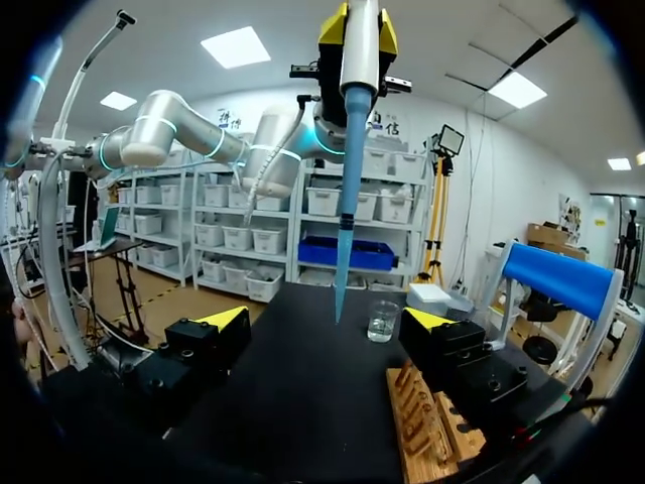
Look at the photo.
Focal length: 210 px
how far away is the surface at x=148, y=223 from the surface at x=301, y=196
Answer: around 2.24 meters
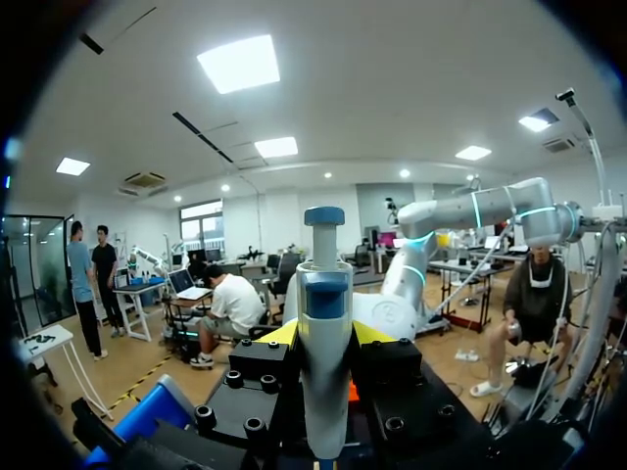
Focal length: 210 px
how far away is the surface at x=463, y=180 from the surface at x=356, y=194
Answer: around 3.57 meters
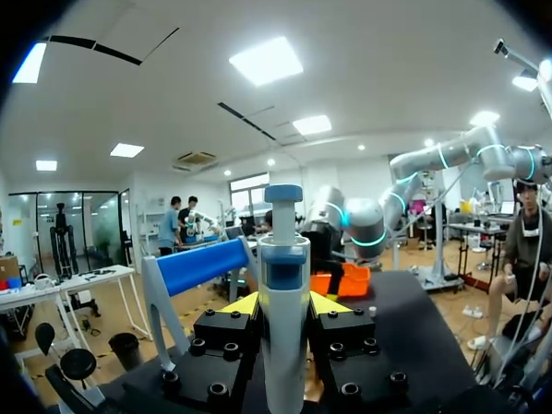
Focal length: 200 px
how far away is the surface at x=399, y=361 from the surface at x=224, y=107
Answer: around 2.89 meters
